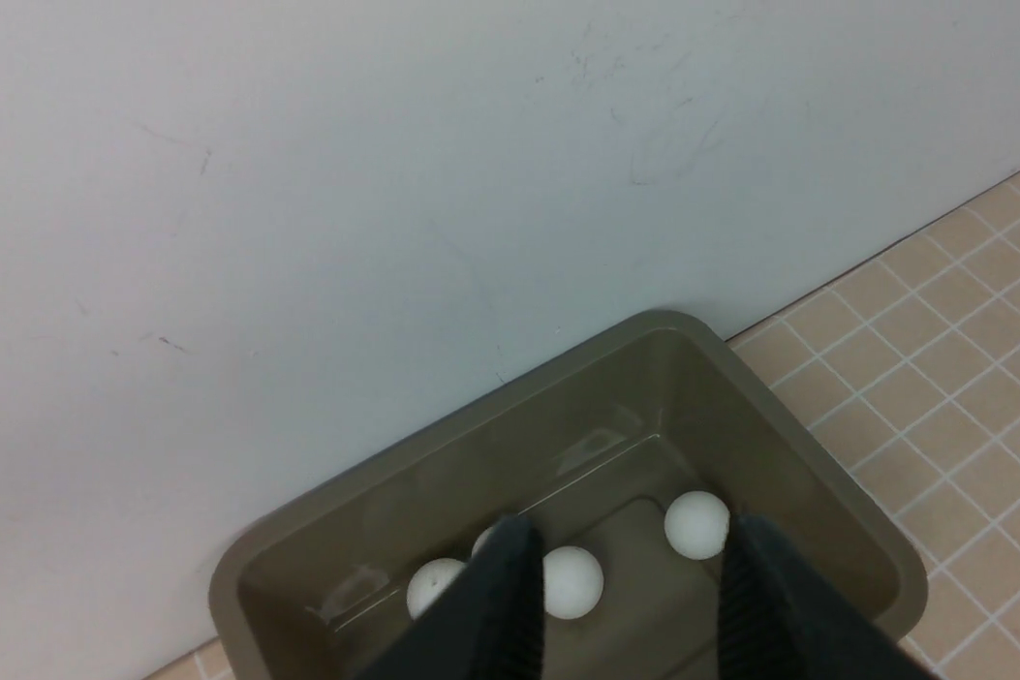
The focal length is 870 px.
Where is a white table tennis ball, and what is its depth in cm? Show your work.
Pixel: (695, 521)
Endpoints: (688, 557), (704, 492)
Apparent span = √((704 − 688)² + (557 − 492)²) = 67 px
True span ≈ 3.9 cm
Distance from the camera = focal length × true span ÷ apparent span = 870 × 3.9 ÷ 67 = 50.6 cm
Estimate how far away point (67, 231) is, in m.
0.283
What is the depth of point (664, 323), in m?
0.530
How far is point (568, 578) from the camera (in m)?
0.488
